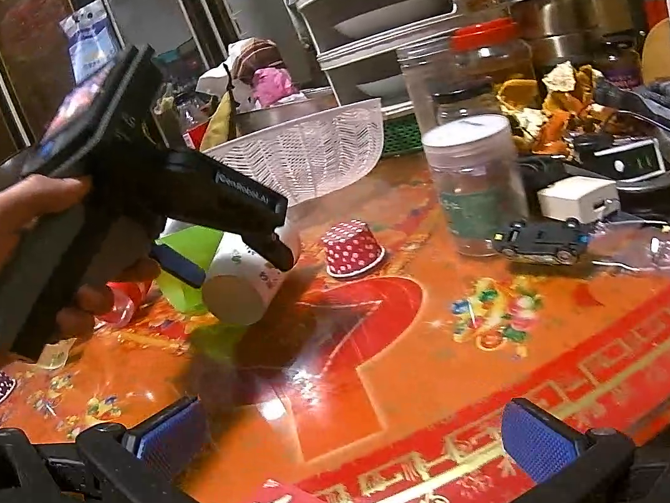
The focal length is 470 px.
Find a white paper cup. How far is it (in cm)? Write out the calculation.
Position in the image: (241, 283)
Edge pixels: (209, 266), (270, 302)
Size in the image = √((270 − 209)² + (302 − 266)²) = 71 px
True size ≈ 5.3 cm
Depth = focal length × true size / size in the image = 470 × 5.3 / 71 = 35.1 cm
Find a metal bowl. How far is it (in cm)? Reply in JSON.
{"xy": [317, 100], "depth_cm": 75.3}
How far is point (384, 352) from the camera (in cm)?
27.7
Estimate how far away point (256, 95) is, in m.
0.76
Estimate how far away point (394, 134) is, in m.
0.60
